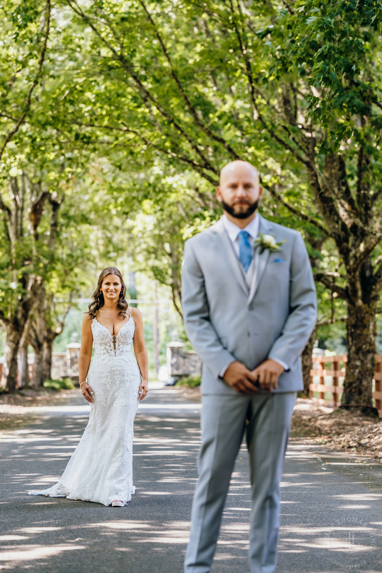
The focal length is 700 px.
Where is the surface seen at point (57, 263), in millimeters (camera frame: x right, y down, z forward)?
(-4652, -818, 24312)

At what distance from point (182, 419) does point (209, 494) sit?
1284 centimetres

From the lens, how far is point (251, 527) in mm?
3633

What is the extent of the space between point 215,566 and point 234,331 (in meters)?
1.73

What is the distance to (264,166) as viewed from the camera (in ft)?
54.2

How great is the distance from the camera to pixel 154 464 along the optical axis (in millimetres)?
9000

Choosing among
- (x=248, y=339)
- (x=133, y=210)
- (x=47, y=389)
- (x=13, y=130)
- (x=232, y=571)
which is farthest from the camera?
(x=47, y=389)

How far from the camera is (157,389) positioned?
132 ft

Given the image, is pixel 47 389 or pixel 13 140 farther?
pixel 47 389

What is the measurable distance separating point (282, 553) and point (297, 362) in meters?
1.76

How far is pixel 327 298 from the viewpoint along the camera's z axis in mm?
24922

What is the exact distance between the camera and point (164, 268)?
32969 mm

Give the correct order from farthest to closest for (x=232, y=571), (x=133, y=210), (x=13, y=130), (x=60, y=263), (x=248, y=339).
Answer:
1. (x=60, y=263)
2. (x=133, y=210)
3. (x=13, y=130)
4. (x=232, y=571)
5. (x=248, y=339)

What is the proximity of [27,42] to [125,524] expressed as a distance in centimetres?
1331

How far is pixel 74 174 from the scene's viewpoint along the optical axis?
58.9ft

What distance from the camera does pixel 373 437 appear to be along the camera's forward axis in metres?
10.8

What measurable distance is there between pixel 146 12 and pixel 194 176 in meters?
7.40

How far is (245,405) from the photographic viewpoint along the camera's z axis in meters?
3.55

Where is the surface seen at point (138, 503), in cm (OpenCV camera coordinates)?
(-49, 200, 645)

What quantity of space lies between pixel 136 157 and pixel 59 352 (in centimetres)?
4107

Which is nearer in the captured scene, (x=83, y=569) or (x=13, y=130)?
(x=83, y=569)

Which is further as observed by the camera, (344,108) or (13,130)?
(13,130)

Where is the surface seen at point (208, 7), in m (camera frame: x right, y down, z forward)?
(0.30, -4.78, 11.98)
